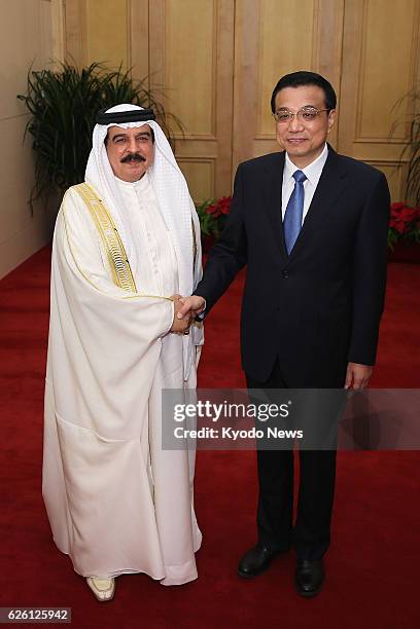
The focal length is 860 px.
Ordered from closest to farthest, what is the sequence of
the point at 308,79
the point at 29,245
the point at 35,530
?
the point at 308,79 < the point at 35,530 < the point at 29,245

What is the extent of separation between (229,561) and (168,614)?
345 millimetres

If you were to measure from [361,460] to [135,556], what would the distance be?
4.23 feet

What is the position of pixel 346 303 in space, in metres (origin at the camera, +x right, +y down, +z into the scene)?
(0.40, -0.03, 2.50)

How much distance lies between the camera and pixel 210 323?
5.52 meters

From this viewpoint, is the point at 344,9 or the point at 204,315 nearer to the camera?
the point at 204,315

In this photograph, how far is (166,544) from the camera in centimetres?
267

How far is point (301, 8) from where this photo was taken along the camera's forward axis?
7254 mm

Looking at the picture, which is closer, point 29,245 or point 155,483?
point 155,483

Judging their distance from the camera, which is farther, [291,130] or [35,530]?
[35,530]

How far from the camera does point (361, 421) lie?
4.04 meters

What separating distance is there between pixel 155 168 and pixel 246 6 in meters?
5.15

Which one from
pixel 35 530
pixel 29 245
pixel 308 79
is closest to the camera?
pixel 308 79

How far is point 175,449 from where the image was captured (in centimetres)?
262

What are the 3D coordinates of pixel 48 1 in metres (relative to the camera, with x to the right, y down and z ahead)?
(-1.37, -2.66, 7.27)

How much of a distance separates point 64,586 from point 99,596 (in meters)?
0.15

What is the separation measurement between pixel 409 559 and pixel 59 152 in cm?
486

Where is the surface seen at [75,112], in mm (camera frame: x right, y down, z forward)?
(-1074, -1617, 6840)

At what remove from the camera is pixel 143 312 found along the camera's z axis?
96.9 inches

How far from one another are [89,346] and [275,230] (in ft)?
2.10

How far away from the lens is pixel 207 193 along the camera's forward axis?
782 cm

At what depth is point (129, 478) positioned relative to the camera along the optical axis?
260 cm

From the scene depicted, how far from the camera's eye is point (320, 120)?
2.36m
